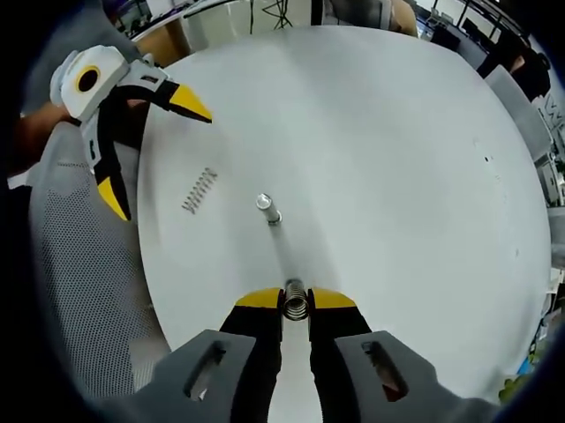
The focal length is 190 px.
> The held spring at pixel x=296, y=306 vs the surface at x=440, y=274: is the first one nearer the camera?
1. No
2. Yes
2
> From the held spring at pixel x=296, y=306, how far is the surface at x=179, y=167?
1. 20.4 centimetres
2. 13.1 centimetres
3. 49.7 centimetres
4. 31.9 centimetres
1
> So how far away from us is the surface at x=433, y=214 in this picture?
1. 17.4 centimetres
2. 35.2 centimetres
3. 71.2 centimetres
1
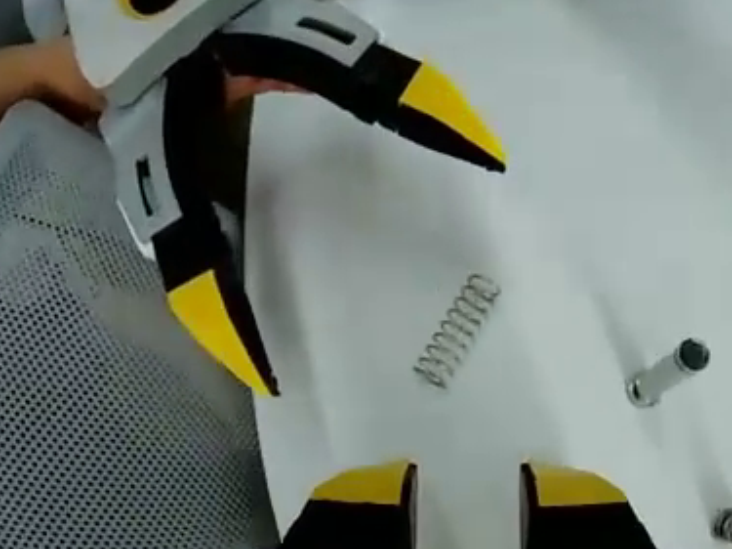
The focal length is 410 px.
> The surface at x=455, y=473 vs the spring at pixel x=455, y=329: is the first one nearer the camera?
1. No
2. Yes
2
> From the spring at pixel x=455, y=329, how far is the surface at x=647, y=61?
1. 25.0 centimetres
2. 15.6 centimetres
1
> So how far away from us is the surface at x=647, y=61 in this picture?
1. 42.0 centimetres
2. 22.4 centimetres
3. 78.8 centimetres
2
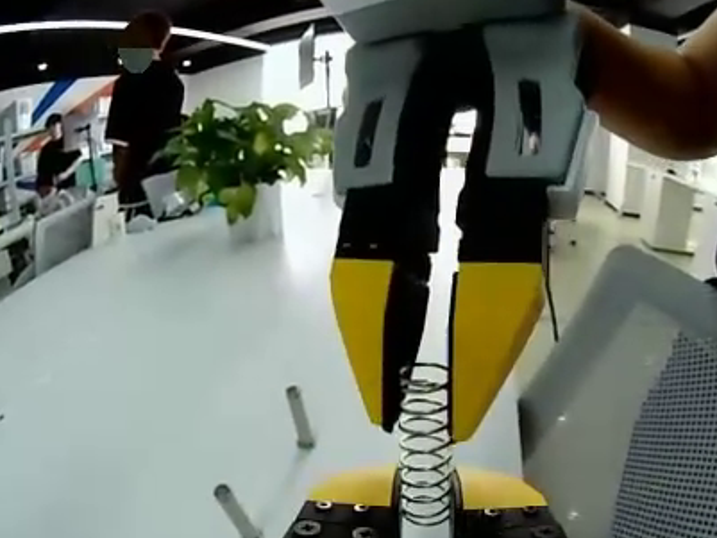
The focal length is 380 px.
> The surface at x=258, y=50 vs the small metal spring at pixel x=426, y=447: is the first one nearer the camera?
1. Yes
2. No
2
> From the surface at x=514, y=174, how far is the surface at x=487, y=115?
2.4 centimetres
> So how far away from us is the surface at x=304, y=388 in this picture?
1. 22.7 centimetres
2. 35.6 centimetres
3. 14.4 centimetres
2
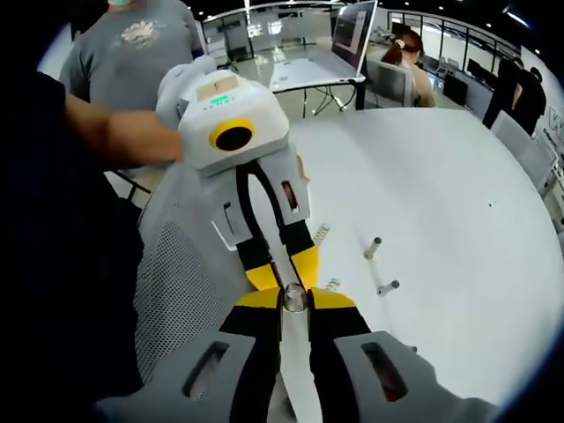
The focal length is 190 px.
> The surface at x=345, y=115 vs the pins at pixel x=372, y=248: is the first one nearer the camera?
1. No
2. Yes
1
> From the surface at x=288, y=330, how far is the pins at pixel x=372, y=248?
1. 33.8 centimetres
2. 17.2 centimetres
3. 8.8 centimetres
2
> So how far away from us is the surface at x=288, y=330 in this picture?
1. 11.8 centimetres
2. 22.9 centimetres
2
